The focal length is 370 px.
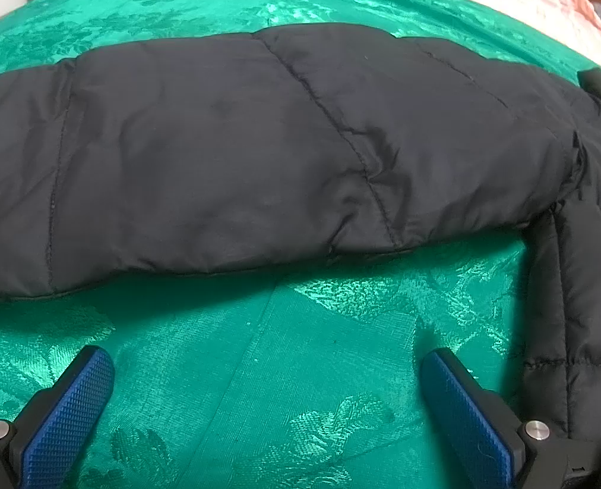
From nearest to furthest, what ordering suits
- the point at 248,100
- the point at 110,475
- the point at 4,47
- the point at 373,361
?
the point at 110,475 → the point at 373,361 → the point at 248,100 → the point at 4,47

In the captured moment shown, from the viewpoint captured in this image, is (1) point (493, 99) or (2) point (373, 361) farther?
(1) point (493, 99)

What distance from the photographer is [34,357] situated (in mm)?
87

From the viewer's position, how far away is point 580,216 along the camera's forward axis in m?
0.120

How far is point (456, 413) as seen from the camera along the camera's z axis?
81mm

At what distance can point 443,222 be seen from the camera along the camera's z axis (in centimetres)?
11.2

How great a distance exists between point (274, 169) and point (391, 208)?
38mm

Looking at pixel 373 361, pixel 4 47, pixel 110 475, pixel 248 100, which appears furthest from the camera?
pixel 4 47

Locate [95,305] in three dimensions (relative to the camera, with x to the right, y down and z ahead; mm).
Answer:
(-61, 18, 97)

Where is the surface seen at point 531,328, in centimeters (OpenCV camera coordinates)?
(8.1, 2.8, 10.7)

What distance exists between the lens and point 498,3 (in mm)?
949

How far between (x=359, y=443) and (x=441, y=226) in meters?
0.070

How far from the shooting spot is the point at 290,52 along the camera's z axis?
0.166 m

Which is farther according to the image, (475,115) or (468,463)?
(475,115)

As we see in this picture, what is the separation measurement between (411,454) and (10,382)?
0.119 meters

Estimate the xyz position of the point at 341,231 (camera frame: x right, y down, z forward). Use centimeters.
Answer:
(1.2, -0.4, 10.7)

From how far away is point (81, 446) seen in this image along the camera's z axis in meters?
0.070

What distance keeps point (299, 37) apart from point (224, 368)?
17.0 centimetres

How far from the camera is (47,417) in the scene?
0.060 metres

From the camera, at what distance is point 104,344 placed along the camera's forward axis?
0.304ft

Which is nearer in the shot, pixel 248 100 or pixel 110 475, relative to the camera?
pixel 110 475

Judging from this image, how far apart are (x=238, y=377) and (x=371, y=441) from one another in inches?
1.55

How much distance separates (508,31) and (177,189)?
669 millimetres
